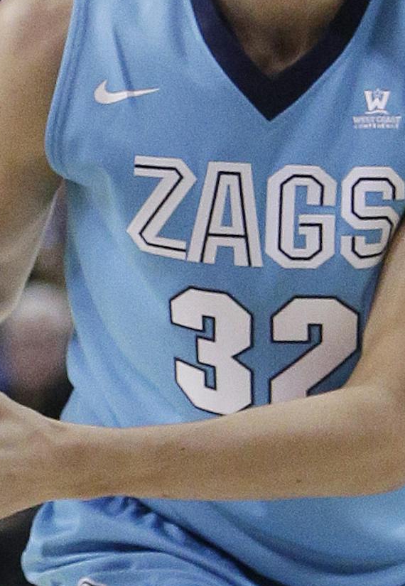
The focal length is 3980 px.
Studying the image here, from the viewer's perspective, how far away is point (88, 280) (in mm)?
5902

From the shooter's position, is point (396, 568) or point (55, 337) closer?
point (396, 568)

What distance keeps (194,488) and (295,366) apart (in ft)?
2.54

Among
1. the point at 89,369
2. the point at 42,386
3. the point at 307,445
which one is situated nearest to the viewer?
the point at 307,445

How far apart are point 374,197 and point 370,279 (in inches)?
5.0

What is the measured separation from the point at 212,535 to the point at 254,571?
82 mm

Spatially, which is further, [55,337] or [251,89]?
[55,337]

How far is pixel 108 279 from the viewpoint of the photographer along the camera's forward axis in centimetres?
580

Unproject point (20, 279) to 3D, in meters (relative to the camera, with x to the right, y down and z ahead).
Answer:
(-0.28, -0.02, 6.18)

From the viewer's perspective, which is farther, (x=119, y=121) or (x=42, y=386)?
(x=42, y=386)

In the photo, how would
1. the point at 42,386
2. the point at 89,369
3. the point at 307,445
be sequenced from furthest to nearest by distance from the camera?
1. the point at 42,386
2. the point at 89,369
3. the point at 307,445

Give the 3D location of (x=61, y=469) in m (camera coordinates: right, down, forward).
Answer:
(-0.17, 0.21, 4.68)

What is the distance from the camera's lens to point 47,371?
13826 millimetres

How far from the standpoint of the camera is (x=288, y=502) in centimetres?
553

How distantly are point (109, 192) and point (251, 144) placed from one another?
25 centimetres

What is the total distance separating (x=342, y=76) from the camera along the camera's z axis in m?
5.54

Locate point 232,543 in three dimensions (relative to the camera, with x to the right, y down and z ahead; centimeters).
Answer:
(4, 35, 559)

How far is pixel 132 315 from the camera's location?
5.75m

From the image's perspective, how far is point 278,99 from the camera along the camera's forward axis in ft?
18.2

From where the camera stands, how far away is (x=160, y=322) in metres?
5.67

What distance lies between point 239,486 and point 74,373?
123 cm

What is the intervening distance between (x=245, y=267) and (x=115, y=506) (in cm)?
46

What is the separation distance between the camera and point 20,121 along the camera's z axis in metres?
5.73
